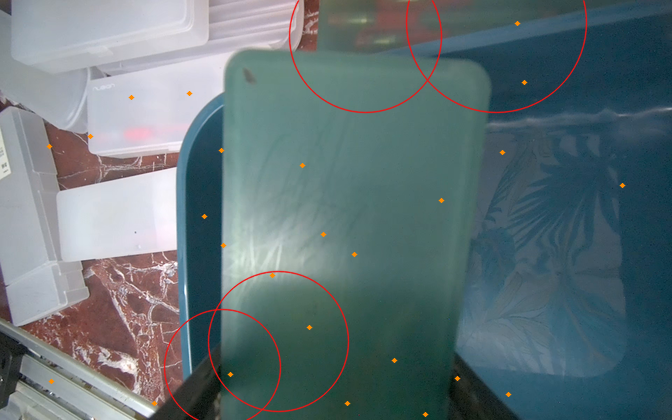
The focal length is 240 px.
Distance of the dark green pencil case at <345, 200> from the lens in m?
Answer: 0.064
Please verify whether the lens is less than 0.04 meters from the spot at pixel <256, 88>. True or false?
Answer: False.
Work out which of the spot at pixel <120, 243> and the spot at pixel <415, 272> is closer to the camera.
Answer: spot at pixel <415, 272>
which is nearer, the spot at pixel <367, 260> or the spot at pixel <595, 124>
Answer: spot at pixel <367, 260>
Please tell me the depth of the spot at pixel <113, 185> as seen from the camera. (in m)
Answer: 0.222
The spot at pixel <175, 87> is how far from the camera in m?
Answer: 0.215
